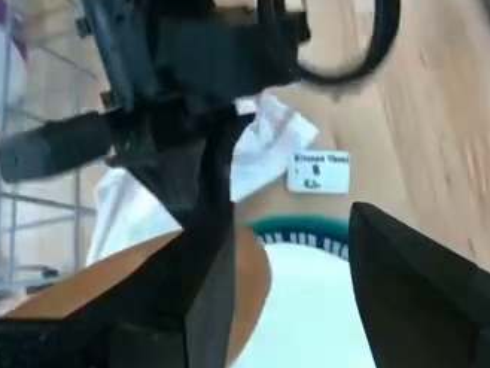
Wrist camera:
(1) What's the overall length of the paper tag at <320, 167>?
Solution: 2.0 in
(2) How far away from the viewer does the paper tag at <320, 167> sit?
Solution: 15.5 in
(3) Set the gripper width for the paper tag at <320, 167>: how wide is it?
Solution: 1.4 in
